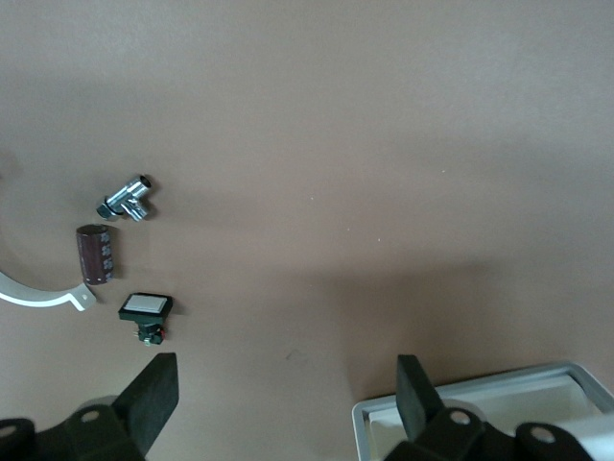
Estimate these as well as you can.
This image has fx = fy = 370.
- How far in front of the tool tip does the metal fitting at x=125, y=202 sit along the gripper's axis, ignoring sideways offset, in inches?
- Approximately 8.5 inches.
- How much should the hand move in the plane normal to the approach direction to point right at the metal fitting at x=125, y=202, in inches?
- 6.9 inches left; 3.0 inches up.
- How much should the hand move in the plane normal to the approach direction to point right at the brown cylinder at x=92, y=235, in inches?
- 8.5 inches left; 1.6 inches up.
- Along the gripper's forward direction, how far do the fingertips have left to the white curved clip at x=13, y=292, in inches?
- Approximately 10.1 inches.
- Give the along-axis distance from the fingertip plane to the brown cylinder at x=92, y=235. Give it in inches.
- Approximately 8.8 inches.
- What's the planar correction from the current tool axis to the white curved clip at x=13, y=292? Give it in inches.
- 13.0 inches left; 1.0 inches down.
